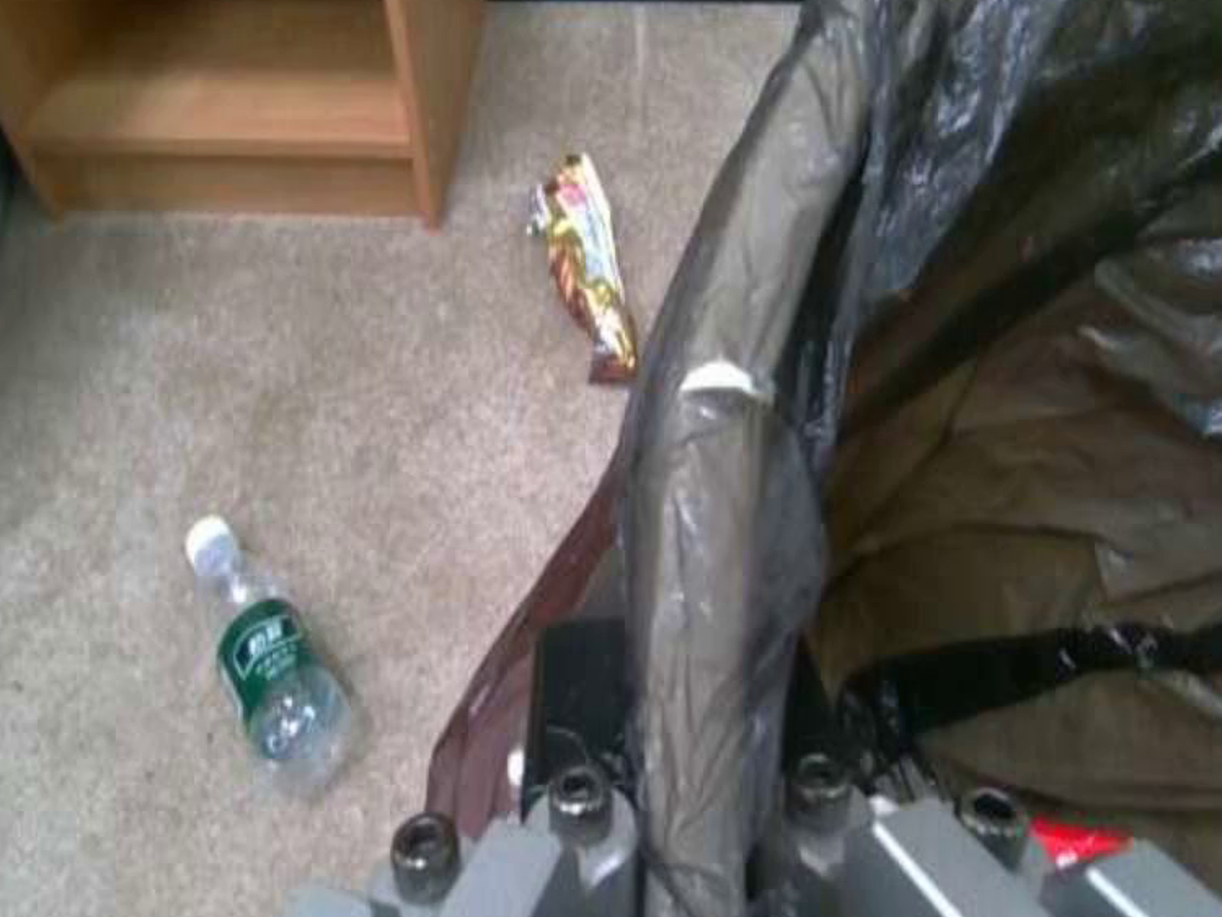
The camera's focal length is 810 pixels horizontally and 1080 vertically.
The small plastic bottle width?
Options: 2.7 cm | 5.6 cm | 11.9 cm | 25.1 cm
-> 5.6 cm
I'm trying to figure out if the small wrapper or the small plastic bottle is closer to the camera. Which?
Options: the small plastic bottle | the small wrapper
-> the small plastic bottle
